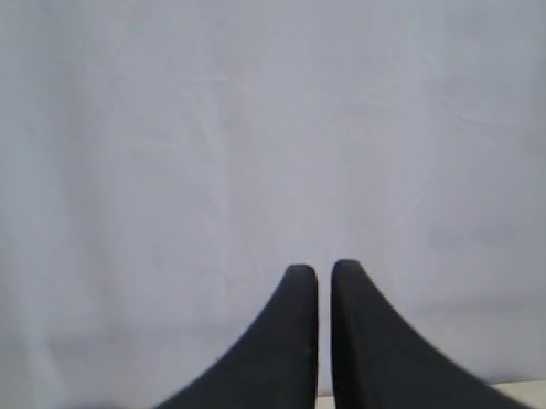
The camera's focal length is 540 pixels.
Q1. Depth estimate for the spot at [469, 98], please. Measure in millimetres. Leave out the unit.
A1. 648

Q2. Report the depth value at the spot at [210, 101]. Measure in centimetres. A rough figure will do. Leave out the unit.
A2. 67

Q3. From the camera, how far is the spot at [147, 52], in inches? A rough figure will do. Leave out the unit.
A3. 26

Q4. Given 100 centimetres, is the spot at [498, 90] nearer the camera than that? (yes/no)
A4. yes

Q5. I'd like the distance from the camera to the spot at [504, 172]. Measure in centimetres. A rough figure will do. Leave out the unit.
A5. 67

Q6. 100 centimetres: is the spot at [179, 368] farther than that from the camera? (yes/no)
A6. no

